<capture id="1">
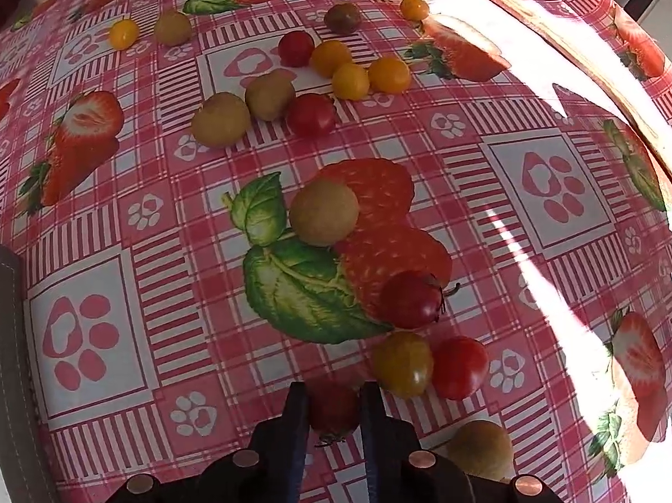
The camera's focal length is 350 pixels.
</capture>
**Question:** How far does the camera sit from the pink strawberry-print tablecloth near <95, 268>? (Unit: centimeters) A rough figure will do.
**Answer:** 13 cm

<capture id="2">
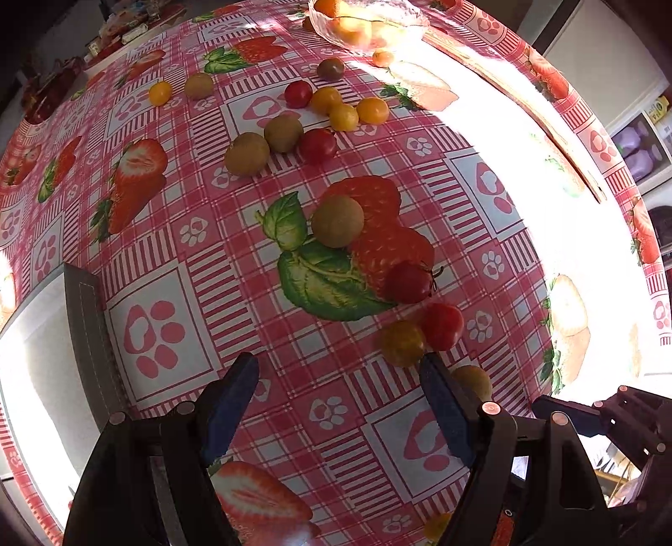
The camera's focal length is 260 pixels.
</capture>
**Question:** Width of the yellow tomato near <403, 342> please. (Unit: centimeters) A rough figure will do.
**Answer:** 2 cm

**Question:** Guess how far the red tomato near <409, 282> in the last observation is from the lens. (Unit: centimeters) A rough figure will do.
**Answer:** 12 cm

